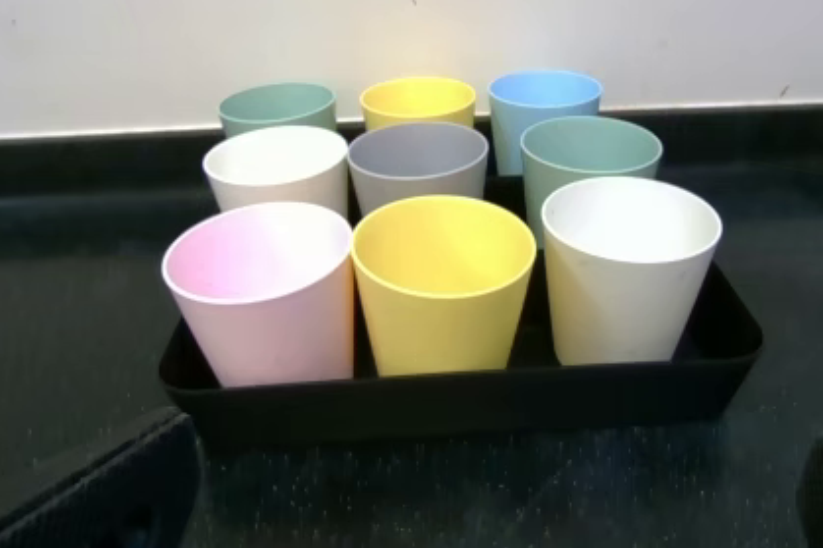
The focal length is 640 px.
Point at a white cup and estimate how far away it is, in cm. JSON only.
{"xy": [633, 230], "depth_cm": 33.0}
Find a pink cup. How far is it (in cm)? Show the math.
Position in the image: (254, 266)
Edge pixels: (253, 206), (266, 382)
Size in the image = sqrt((266 - 253)**2 + (382 - 206)**2) = 176 px
Actual size ~ 8.2 cm
Depth = focal length * actual size / size in the image = 640 * 8.2 / 176 = 29.8 cm
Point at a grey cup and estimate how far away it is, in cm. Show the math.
Position in the image: (411, 158)
Edge pixels: (350, 174), (486, 154)
Size in the image = sqrt((486 - 350)**2 + (174 - 154)**2) = 137 px
Actual size ~ 8.3 cm
Depth = focal length * actual size / size in the image = 640 * 8.3 / 137 = 38.8 cm
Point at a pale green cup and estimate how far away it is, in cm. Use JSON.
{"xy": [578, 146], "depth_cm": 40.1}
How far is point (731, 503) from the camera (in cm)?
26.6
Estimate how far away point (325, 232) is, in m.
0.29
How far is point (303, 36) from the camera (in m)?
0.47
